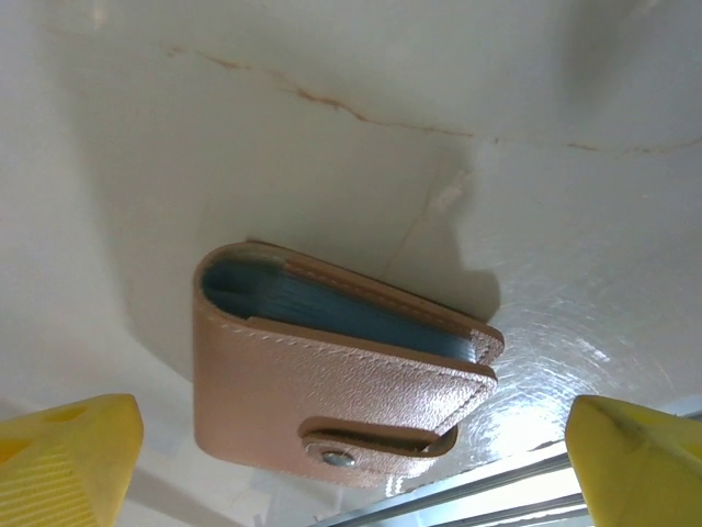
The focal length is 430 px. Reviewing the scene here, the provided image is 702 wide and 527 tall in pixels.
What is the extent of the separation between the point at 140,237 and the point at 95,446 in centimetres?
5.3

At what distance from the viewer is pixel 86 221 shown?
0.112 metres

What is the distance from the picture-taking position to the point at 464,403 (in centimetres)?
10.5

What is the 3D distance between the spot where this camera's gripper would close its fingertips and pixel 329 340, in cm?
1.8

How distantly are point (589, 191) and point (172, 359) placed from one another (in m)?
0.144

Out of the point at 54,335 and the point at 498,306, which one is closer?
the point at 498,306

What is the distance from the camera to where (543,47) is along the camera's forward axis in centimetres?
6.2

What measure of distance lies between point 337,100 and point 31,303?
5.52 inches

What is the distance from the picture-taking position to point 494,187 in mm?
80

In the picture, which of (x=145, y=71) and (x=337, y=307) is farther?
(x=337, y=307)

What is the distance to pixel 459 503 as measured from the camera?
0.655 ft

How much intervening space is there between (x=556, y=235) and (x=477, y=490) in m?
0.145

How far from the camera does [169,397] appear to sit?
18.5 centimetres

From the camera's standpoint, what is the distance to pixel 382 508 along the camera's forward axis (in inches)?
9.13

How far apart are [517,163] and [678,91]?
0.079ft

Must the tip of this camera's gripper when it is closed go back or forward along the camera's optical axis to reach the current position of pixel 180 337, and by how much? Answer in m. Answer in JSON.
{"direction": "forward", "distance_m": 0.052}

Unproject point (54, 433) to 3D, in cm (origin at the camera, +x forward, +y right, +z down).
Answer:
(7.2, -5.0, 2.9)

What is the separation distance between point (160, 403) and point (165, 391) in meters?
0.014

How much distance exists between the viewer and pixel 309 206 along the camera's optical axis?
0.093 meters

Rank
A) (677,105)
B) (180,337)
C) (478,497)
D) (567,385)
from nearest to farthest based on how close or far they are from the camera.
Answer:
(677,105), (567,385), (180,337), (478,497)

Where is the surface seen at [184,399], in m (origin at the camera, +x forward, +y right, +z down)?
(0.182, -0.070, 0.058)

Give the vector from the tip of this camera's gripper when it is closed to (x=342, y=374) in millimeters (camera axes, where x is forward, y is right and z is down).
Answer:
(8, -3, -7)

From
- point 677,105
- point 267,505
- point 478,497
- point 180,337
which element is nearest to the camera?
point 677,105

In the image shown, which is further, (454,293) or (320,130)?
(454,293)

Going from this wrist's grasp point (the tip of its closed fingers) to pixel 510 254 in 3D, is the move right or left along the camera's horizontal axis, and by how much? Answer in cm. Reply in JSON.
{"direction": "right", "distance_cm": 3.3}

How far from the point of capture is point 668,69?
6.1cm

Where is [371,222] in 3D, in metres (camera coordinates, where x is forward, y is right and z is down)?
(0.092, 0.005, -0.009)
